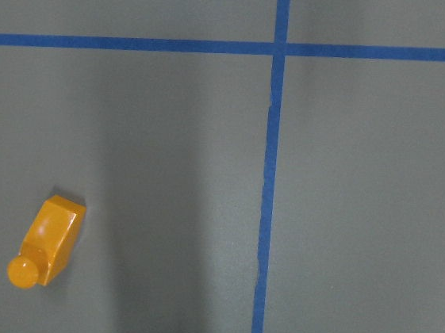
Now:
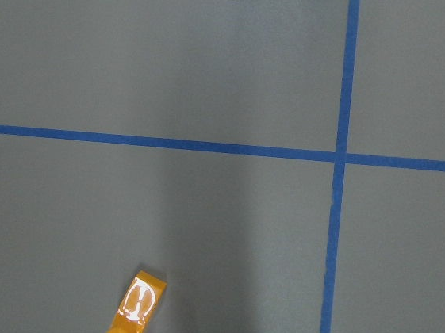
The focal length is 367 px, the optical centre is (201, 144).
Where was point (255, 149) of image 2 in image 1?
[179, 44]
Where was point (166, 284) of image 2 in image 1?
[85, 208]
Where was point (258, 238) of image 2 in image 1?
[187, 150]
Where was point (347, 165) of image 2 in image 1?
[286, 58]
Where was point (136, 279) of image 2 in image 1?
[48, 203]
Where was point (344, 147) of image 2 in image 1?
[283, 36]
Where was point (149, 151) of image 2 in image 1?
[54, 53]
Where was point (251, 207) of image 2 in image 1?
[178, 114]
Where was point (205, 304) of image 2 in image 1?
[132, 227]
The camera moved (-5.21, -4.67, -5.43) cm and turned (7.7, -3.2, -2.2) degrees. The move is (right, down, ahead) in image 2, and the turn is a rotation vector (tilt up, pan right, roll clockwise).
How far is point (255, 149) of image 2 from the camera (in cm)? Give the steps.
In image 1: (179, 44)
Lens distortion: small
With the camera's turn undone = (179, 44) rotated by (-7.7, 3.2, 2.2) degrees = (203, 95)
Shift in y = 95 - 149 = -54 px
Pixels from centre = 95 - 144 = -49 px
Depth = (focal length · move down - pixels from centre · move ahead) / shift = (367 · (-4.67) - (-49) · (-5.43)) / (-54) = (-1713.89 - 266.07) / (-54) = -1979.96 / (-54) = 36.7 cm
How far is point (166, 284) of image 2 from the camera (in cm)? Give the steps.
In image 1: (85, 208)
Lens distortion: small
With the camera's turn undone = (85, 208) rotated by (-7.7, 3.2, 2.2) degrees = (101, 255)
Shift in x = 101 - 166 = -65 px
Pixels from centre = 101 - 201 = -100 px
Depth = (focal length · move right - pixels from centre · move ahead) / shift = (367 · (-5.21) - (-100) · (-5.43)) / (-65) = (-1912.07 - 543) / (-65) = -2455.07 / (-65) = 37.8 cm
